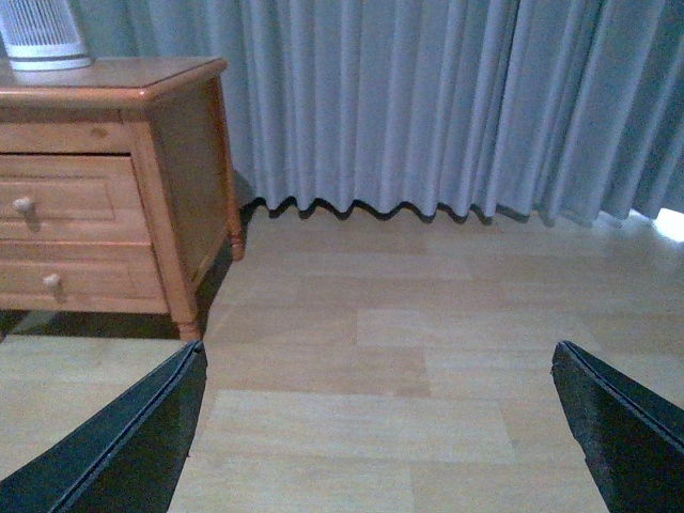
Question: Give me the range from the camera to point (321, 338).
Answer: 89.7 centimeters or so.

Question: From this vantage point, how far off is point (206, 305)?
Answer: I'd estimate 99.2 centimeters.

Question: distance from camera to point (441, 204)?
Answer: 141.1 centimeters.

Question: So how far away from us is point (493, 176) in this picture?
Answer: Its depth is about 122.1 centimeters.

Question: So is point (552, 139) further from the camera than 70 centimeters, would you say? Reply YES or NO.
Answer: YES

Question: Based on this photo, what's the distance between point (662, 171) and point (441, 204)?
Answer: approx 60.4 centimeters

